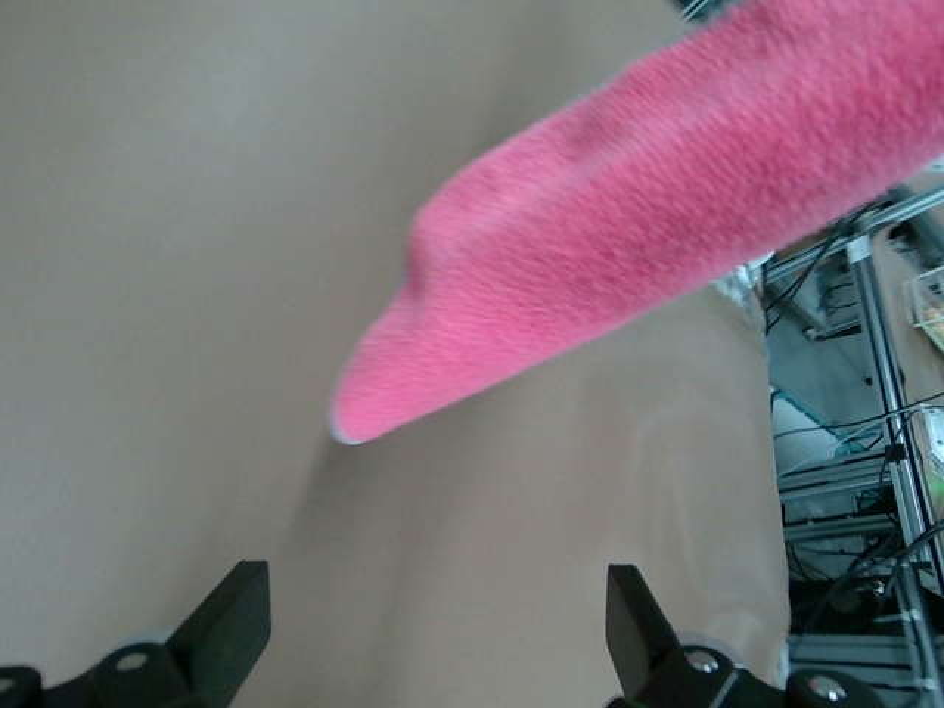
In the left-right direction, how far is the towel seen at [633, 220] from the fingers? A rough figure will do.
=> 6 centimetres to the right
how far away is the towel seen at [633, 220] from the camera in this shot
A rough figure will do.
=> approx. 19 centimetres
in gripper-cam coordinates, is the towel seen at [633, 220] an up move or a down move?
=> up
